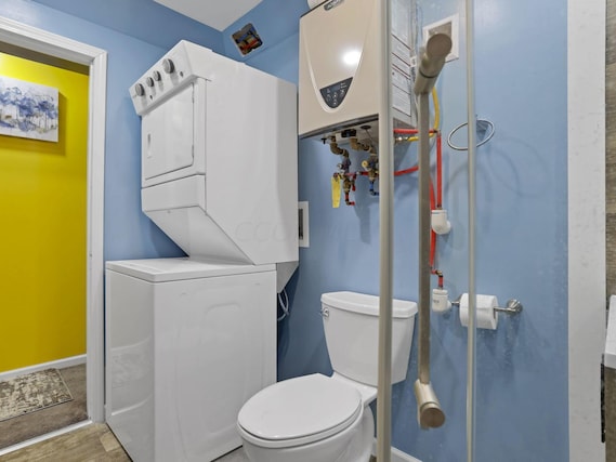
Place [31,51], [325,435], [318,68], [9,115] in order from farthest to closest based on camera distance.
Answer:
1. [9,115]
2. [31,51]
3. [318,68]
4. [325,435]

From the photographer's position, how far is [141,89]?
6.41 ft

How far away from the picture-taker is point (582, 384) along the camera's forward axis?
108 cm

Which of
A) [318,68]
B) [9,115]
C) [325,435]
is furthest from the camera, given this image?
[9,115]

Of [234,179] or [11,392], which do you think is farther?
[11,392]

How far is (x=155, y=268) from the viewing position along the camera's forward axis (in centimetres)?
161

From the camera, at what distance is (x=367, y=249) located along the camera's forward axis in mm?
1732

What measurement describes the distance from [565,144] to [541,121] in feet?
0.37

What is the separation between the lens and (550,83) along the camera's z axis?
1151 mm

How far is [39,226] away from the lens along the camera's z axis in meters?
2.65

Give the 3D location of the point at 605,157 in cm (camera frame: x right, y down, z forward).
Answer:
(87, -22, 103)

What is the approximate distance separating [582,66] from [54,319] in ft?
11.6

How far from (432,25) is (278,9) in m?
1.76

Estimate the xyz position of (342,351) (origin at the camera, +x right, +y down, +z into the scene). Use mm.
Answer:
(155, 541, 1562)

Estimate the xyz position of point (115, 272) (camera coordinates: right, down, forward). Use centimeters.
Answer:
(-104, 22, 185)

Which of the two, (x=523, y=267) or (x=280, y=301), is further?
(x=280, y=301)

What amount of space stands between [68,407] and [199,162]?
179 cm

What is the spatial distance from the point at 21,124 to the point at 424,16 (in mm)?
3015

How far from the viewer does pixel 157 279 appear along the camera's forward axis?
144cm

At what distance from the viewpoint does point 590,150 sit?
3.48ft

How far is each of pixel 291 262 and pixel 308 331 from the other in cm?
43

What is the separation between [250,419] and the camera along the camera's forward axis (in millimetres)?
1221

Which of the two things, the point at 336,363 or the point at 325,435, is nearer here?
the point at 325,435
